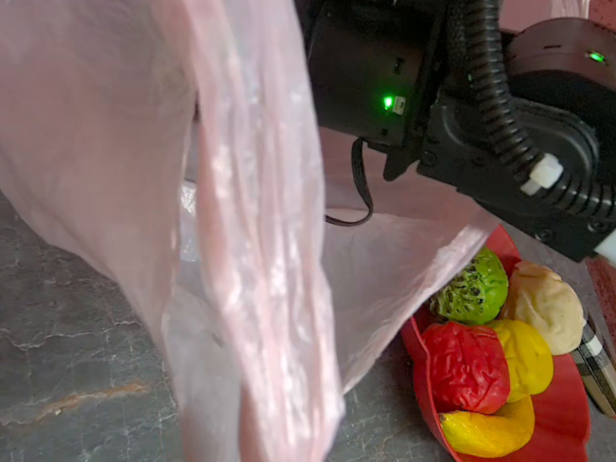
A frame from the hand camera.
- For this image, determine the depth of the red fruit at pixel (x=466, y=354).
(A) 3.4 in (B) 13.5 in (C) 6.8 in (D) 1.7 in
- B
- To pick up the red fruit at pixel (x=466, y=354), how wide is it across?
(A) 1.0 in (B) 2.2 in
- B
